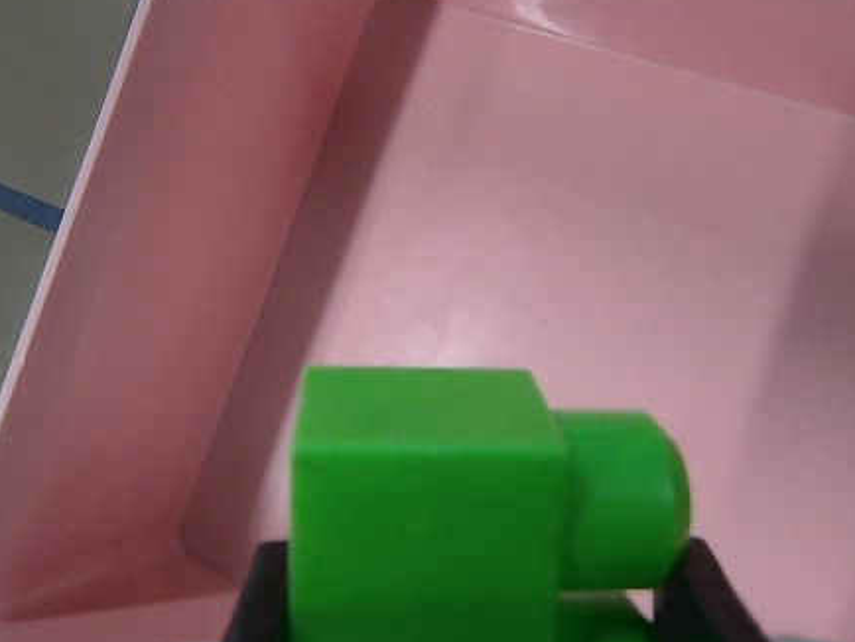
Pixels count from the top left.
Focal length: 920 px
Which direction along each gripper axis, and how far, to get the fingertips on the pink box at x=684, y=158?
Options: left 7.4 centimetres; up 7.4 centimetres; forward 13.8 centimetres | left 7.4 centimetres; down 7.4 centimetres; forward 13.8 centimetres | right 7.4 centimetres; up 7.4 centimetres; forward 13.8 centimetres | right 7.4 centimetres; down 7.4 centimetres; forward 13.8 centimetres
right 7.4 centimetres; up 7.4 centimetres; forward 13.8 centimetres
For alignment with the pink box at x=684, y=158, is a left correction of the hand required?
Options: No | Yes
No
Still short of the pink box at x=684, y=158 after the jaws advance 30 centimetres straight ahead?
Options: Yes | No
No
